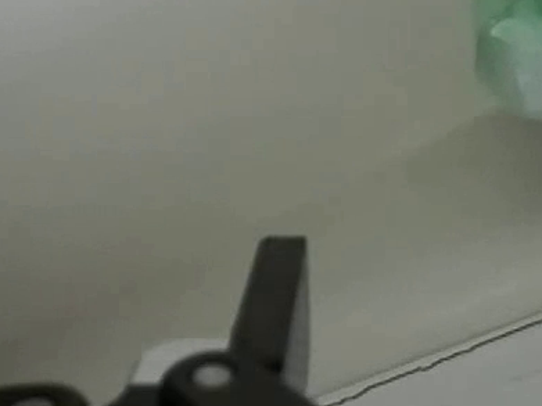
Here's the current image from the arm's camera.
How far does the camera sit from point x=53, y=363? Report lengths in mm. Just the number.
454
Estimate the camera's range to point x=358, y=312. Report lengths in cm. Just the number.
36.7
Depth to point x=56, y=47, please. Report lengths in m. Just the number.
0.387
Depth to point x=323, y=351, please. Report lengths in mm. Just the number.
368
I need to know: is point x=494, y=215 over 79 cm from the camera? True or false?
false
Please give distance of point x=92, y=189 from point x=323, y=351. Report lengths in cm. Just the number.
12.3
